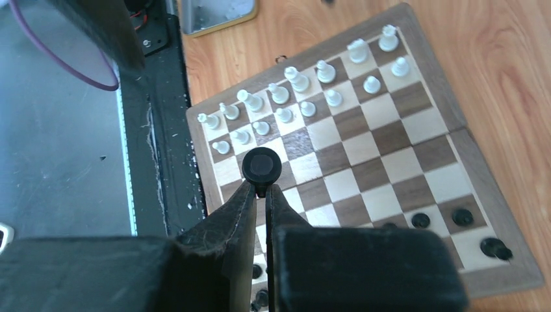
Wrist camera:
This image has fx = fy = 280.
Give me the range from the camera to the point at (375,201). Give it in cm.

The depth is 27.6 cm.

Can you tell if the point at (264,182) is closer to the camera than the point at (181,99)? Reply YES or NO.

YES

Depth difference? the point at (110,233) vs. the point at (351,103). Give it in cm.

by 13.1 cm

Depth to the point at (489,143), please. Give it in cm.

Somewhere near 26.9 cm.

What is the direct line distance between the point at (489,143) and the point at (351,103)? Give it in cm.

Roughly 13.7 cm in a straight line.

